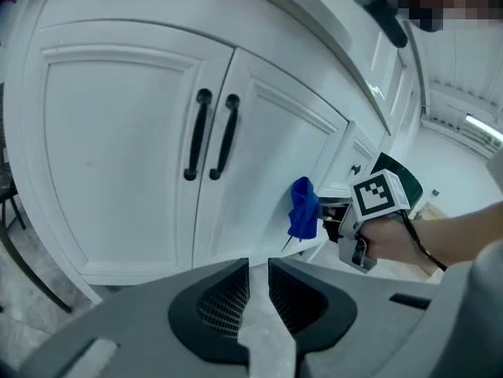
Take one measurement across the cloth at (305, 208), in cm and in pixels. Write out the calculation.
True span ≈ 14.5 cm
Edges: (304, 239), (307, 177)
Span in pixels = √((307 - 304)² + (239 - 177)²) = 62 px
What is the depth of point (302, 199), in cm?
29.2
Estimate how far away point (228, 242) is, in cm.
30.9
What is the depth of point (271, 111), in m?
0.198
